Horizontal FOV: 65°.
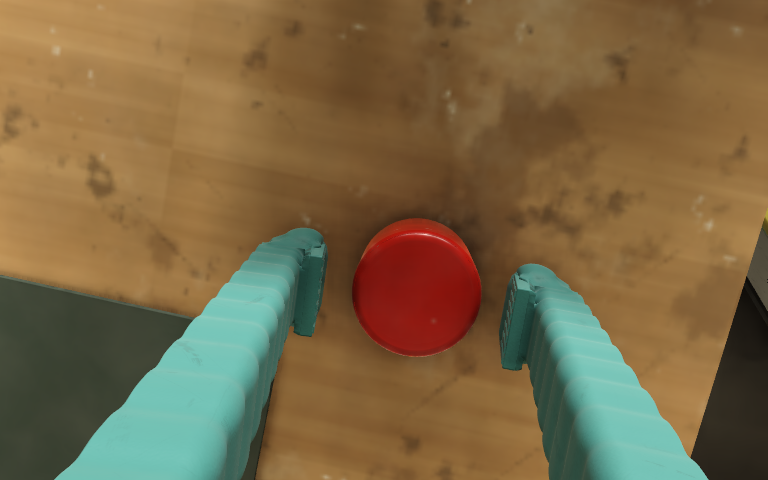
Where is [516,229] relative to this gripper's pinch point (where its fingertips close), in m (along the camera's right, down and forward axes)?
(0.059, -0.033, 0.036)

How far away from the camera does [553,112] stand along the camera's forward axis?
1.075 feet

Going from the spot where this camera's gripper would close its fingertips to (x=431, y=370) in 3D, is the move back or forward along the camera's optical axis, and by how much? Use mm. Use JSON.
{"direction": "forward", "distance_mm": 51}

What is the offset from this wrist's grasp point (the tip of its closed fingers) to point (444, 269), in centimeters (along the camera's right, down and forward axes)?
(1.4, -1.3, -1.0)

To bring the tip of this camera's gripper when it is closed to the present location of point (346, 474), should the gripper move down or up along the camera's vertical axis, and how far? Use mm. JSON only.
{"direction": "down", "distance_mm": 114}

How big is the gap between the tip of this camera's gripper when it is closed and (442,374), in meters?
0.074

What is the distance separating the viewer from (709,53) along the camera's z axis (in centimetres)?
31.9

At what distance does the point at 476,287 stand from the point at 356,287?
58mm

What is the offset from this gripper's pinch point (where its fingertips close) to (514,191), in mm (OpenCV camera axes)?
(58, -54, 33)

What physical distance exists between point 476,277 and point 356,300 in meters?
0.059

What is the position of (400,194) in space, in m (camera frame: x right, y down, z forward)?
(0.009, -0.025, 0.338)

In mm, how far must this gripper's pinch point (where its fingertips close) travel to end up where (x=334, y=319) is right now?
68

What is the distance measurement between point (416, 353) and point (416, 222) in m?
0.069

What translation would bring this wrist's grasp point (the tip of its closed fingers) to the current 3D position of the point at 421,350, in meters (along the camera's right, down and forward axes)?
(0.004, 0.027, -0.004)

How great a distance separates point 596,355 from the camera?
0.625ft

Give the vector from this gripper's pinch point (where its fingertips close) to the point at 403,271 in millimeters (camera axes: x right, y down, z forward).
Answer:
(-5, -12, -9)

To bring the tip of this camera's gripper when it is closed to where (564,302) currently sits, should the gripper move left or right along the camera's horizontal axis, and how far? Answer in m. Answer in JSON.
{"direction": "right", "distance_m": 0.062}

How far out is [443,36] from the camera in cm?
32.5

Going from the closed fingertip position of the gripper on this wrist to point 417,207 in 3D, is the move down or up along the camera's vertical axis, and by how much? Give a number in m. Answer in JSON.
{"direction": "up", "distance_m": 0.046}

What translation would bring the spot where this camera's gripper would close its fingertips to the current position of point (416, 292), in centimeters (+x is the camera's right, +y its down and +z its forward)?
(0.1, -0.2, -0.8)
